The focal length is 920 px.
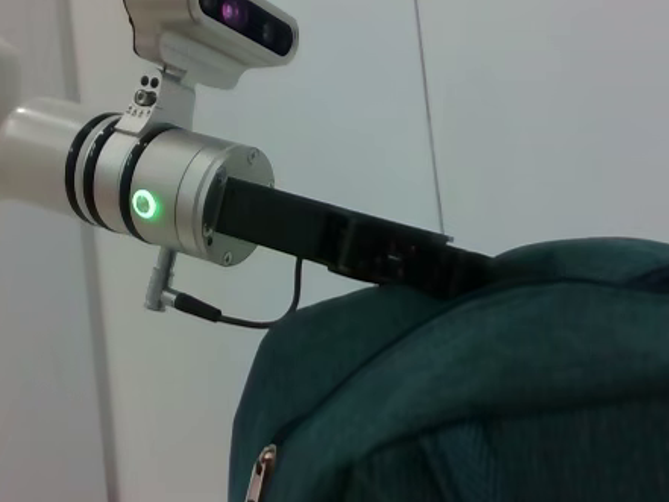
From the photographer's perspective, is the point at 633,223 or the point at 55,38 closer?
the point at 633,223

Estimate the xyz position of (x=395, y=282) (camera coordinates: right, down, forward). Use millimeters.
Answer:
(24, 12, 357)

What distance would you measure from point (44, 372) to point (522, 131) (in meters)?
0.93

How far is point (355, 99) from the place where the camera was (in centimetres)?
85.5

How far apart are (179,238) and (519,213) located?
0.37 metres

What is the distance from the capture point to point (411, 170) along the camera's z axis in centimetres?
80.2

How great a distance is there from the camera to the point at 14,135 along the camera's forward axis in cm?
45.8

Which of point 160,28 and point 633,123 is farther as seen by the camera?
point 633,123

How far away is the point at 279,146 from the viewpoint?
96.1cm

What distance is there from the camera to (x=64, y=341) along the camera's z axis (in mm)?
1393

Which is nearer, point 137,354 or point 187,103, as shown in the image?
point 187,103

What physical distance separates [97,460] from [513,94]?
3.178ft

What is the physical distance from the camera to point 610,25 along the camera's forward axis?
2.101ft

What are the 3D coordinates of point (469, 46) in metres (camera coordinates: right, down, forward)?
(0.107, -0.162, 0.740)

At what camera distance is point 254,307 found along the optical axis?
1.02m

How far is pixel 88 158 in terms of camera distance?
43.2 cm

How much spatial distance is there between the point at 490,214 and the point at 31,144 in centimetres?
39.3
